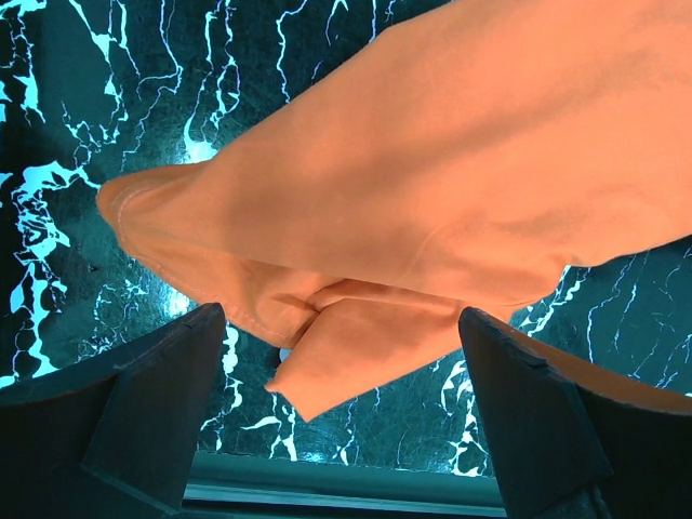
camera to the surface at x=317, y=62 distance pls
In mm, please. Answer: 211
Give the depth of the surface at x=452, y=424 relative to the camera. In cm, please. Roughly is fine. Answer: 28
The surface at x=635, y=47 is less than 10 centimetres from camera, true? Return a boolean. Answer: false
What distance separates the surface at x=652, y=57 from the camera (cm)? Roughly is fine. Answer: 19
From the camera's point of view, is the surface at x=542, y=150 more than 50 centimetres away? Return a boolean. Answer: false
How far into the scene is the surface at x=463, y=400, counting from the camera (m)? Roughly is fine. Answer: 0.27
